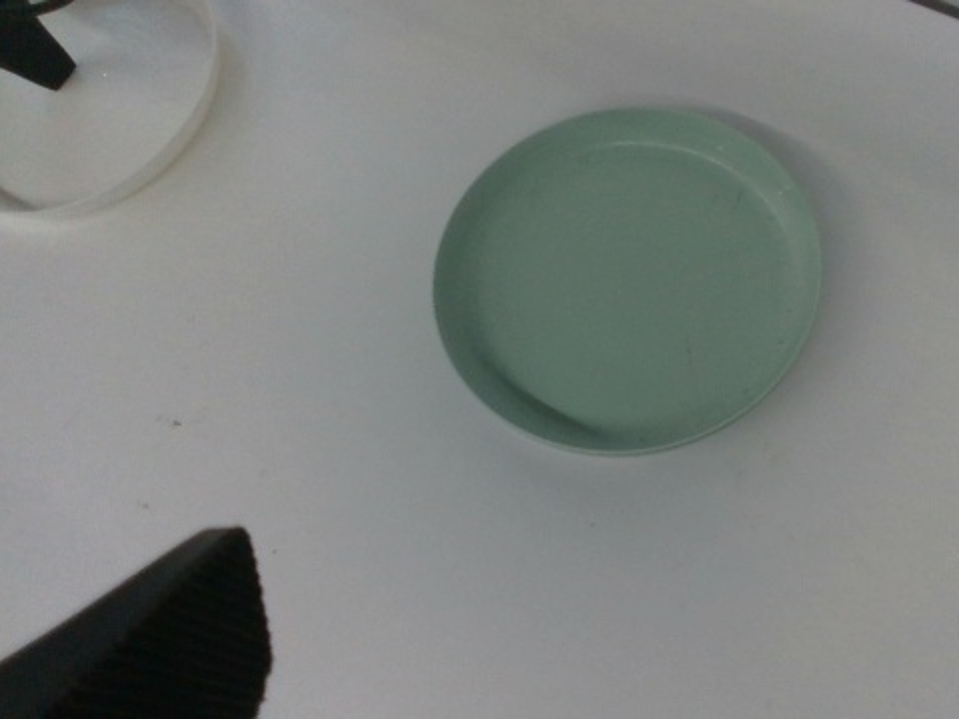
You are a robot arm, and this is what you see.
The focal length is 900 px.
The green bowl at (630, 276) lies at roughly 44.1 cm from the camera.
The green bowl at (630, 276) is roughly 18.4 cm across.
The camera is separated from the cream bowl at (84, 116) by 52.5 cm.
